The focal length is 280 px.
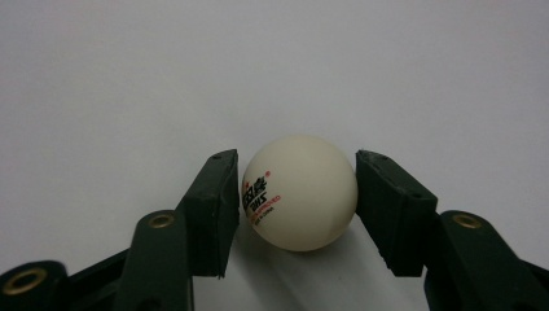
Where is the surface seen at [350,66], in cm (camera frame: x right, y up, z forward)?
(4.3, 5.0, 15.9)

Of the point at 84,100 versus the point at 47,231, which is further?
the point at 84,100

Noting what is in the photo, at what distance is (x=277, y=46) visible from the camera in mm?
162

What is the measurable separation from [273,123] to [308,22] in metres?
0.082

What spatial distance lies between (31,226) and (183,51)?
105 millimetres

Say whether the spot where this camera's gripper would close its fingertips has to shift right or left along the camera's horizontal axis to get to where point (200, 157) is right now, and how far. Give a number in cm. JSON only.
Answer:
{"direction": "left", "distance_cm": 4.1}

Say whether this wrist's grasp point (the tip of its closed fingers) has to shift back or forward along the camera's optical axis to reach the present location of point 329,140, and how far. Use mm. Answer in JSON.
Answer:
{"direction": "forward", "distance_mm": 21}

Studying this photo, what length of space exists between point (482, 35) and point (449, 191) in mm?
128

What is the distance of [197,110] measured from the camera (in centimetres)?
13.5

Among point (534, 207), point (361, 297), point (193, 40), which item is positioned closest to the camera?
point (361, 297)

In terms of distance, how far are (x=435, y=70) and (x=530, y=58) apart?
0.071m

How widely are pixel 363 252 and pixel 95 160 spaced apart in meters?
0.116

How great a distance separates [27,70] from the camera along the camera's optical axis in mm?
137

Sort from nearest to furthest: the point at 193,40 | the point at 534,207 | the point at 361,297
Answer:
the point at 361,297
the point at 534,207
the point at 193,40

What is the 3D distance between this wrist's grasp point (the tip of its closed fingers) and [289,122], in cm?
3.3

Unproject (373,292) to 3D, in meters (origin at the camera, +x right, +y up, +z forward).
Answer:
(0.036, -0.050, 0.102)

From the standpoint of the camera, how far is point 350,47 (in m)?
0.167

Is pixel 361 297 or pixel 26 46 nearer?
pixel 361 297

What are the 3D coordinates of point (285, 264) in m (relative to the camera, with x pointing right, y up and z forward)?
(0.004, -0.041, 0.104)

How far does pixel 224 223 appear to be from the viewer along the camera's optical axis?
7.3cm

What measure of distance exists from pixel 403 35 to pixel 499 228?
0.123m

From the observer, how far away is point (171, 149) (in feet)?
0.404

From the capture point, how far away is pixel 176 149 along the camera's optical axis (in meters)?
0.123

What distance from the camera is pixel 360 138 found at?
136 mm

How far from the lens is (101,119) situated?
0.418 ft

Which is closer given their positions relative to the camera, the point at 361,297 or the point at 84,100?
the point at 361,297

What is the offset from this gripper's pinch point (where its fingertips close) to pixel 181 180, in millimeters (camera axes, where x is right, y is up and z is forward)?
(-47, -4, 4)
